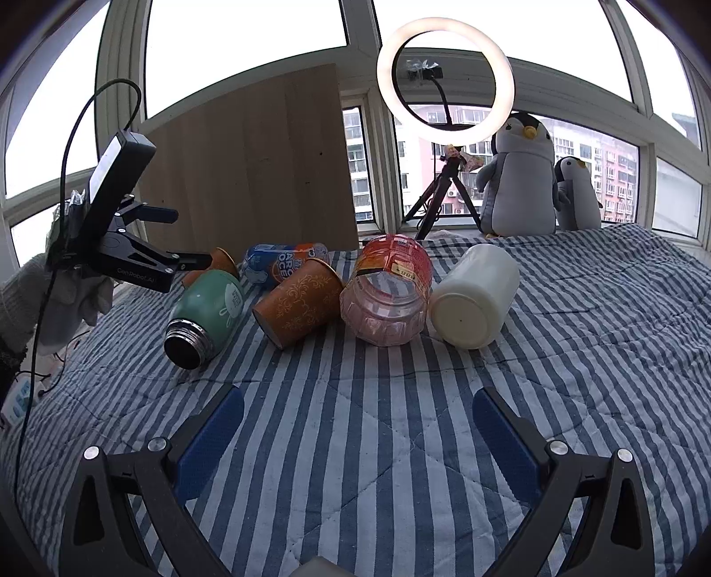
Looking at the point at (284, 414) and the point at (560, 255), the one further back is the point at (560, 255).
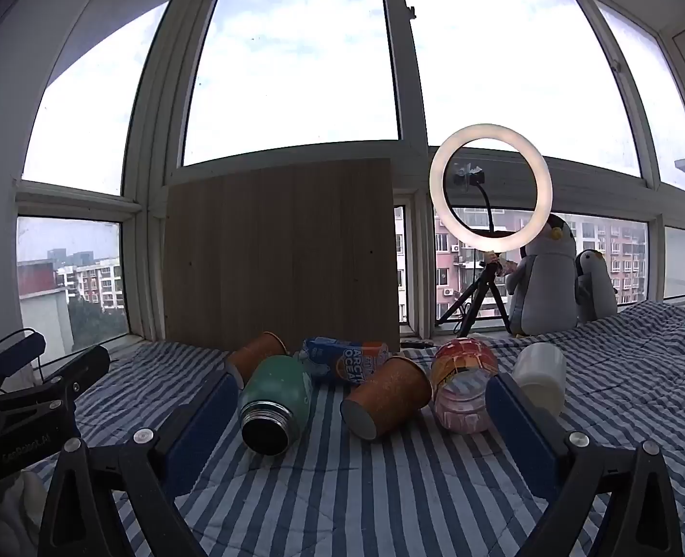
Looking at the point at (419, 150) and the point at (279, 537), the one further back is the point at (419, 150).
